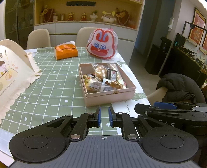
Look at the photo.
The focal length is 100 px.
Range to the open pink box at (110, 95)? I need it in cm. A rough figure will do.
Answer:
35 cm
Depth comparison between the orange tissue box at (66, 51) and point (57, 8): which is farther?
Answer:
point (57, 8)
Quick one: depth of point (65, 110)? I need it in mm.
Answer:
316 mm
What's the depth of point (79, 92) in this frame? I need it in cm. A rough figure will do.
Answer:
39 cm
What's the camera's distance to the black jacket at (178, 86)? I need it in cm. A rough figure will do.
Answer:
50 cm
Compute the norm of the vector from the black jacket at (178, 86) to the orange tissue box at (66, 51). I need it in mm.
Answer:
771 mm
